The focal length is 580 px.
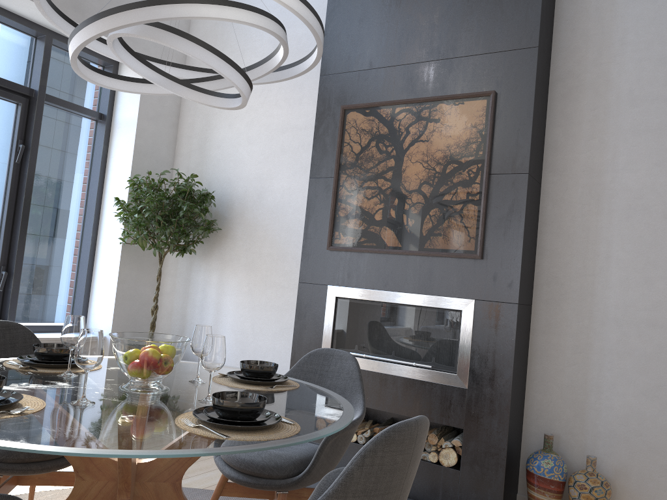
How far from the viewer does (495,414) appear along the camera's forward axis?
3.20m

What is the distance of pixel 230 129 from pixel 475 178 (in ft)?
7.82

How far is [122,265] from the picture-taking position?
4.85 meters

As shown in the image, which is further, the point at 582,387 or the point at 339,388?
the point at 582,387

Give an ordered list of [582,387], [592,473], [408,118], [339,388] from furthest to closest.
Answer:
1. [408,118]
2. [582,387]
3. [592,473]
4. [339,388]

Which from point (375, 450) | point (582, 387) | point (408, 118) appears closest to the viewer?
point (375, 450)

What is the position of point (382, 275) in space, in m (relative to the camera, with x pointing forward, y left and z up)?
(3.66, -0.31, -0.16)

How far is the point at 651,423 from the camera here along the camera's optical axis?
10.1 feet

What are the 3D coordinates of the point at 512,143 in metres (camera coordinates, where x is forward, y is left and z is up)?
(3.31, -1.03, 0.61)

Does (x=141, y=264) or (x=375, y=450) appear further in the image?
(x=141, y=264)

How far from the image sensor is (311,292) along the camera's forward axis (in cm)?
393

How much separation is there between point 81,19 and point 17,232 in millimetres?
1700

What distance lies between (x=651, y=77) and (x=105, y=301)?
169 inches

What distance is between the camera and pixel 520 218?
10.6ft

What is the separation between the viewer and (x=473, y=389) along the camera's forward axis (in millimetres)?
3276

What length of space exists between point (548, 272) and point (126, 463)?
8.54ft

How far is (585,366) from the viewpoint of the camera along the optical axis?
327 centimetres

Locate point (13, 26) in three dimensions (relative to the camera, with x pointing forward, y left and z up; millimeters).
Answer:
(4434, 2457, 1717)

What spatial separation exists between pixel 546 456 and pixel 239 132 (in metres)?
3.36

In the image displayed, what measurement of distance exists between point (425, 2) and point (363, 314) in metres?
2.04

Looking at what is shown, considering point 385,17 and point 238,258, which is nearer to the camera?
point 385,17

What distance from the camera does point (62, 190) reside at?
4858mm

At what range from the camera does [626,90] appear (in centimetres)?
332
